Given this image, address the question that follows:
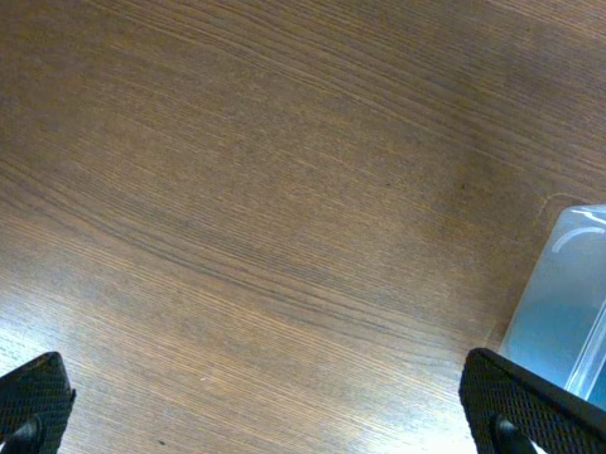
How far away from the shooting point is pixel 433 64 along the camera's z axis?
0.309 metres

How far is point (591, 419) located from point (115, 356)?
32.3cm

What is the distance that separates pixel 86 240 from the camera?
12.06 inches

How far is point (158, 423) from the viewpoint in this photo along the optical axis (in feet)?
1.046

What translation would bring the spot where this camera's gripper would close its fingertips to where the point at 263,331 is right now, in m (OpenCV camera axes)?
(-0.023, 0.047, 0.223)

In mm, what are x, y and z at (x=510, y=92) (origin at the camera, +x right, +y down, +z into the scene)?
(152, -99, 313)

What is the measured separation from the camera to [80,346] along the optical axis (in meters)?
0.312

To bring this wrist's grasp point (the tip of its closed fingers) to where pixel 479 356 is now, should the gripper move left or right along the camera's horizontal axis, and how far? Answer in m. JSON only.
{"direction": "right", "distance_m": 0.047}

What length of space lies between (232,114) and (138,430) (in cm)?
26.2

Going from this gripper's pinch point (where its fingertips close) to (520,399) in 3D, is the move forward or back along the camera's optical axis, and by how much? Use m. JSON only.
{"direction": "back", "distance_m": 0.017}

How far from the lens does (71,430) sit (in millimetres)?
316

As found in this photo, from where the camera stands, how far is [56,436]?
85 millimetres

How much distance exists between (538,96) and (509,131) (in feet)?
0.107

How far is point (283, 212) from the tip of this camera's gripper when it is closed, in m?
0.222

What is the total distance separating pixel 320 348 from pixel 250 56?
0.229 m

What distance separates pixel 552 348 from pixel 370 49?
235mm

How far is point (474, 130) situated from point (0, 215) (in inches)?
14.54

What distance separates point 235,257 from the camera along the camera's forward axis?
0.313m

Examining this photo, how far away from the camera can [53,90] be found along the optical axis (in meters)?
0.297

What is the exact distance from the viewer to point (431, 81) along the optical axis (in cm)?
31.0

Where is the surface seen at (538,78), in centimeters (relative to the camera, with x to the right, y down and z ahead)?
(17.2, -10.9, 31.3)

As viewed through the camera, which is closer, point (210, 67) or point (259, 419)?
point (210, 67)

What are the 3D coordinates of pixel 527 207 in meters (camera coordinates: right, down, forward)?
(0.167, -0.015, 0.320)
